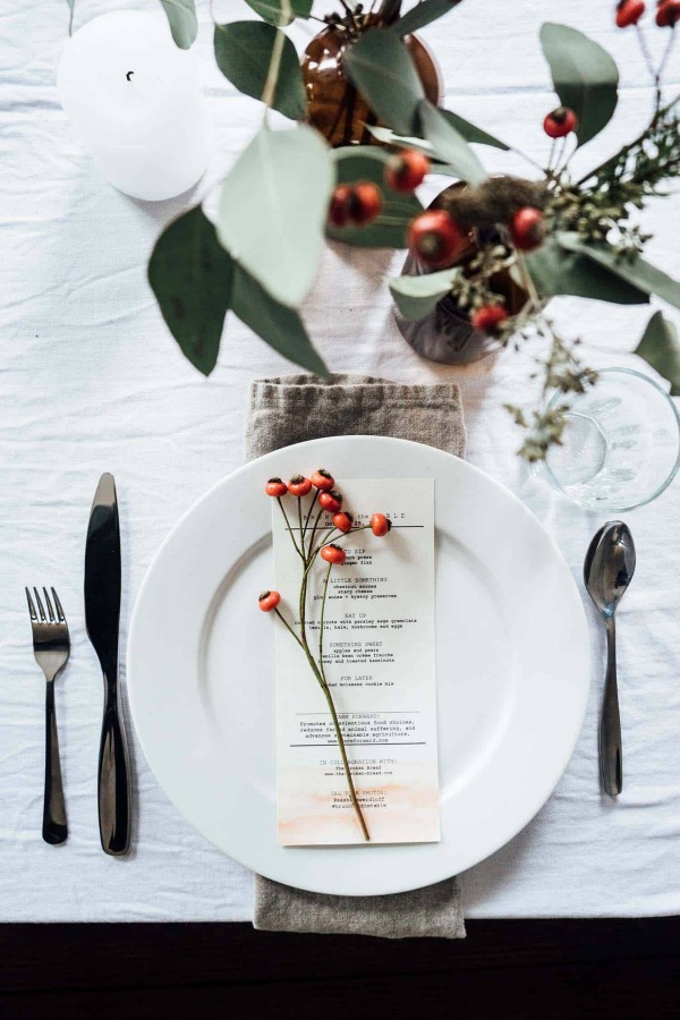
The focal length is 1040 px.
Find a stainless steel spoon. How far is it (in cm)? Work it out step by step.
Location: (606, 597)
Opposite edges: (611, 520), (611, 795)
Apparent size = 795 - 520 = 275 px
True size ≈ 16.8 cm
Depth = focal length × true size / apparent size = 1040 × 16.8 / 275 = 63.5 cm
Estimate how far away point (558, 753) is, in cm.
60.8
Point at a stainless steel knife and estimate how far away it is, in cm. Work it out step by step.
Location: (109, 664)
Opposite edges: (102, 477), (116, 855)
Apparent size = √((116 - 102)² + (855 - 477)²) = 378 px
True size ≈ 23.0 cm
Depth = focal length × true size / apparent size = 1040 × 23.0 / 378 = 63.3 cm
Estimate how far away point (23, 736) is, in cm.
64.6
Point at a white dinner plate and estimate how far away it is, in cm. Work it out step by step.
Location: (475, 670)
Opposite edges: (128, 677), (587, 663)
Apparent size = √((587 - 128)² + (677 - 663)²) = 459 px
True size ≈ 26.9 cm
Depth = focal length × true size / apparent size = 1040 × 26.9 / 459 = 60.9 cm
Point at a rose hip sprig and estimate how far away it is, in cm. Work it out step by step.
Location: (309, 560)
Opposite edges: (313, 472), (367, 839)
Apparent size = √((367 - 313)² + (839 - 472)²) = 371 px
True size ≈ 21.6 cm
Depth = focal length × true size / apparent size = 1040 × 21.6 / 371 = 60.5 cm
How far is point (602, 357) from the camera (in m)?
0.646
